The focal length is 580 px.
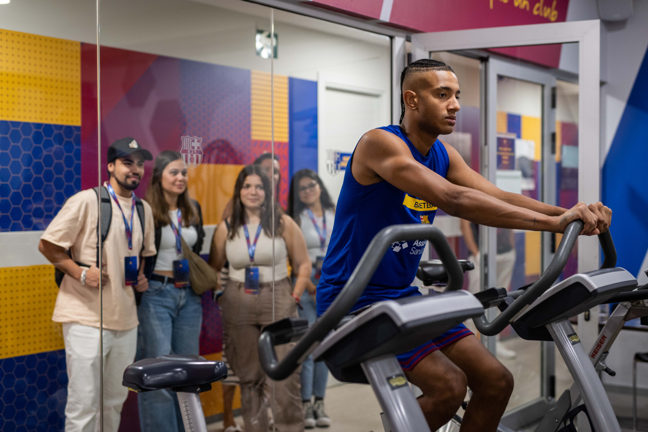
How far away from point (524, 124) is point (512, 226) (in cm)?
254

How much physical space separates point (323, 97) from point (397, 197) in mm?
2000

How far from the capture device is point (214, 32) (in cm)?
308

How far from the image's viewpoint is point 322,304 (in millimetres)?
1812

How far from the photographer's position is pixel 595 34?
300cm

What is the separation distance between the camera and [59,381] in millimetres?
2627

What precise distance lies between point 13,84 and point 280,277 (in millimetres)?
1684

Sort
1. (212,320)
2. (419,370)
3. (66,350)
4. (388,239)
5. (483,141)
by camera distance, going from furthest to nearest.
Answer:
(483,141) → (212,320) → (66,350) → (419,370) → (388,239)

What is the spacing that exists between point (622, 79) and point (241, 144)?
3654 millimetres

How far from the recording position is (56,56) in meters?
2.58

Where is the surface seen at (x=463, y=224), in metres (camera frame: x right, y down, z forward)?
(0.92, 0.06, 3.82)

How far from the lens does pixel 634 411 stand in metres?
3.84

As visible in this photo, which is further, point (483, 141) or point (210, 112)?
point (483, 141)

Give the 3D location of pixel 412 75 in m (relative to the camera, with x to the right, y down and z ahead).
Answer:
(0.30, -0.47, 1.94)

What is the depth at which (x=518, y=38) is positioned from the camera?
318cm

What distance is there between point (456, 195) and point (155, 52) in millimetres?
1922

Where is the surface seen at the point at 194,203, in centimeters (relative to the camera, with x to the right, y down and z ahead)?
(-67, -7, 301)

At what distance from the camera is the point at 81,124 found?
2619 millimetres

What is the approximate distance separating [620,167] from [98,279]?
14.5ft

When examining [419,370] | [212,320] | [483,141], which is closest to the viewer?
[419,370]

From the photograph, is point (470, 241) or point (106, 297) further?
point (470, 241)

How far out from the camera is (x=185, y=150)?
297 cm

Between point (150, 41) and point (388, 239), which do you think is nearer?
point (388, 239)
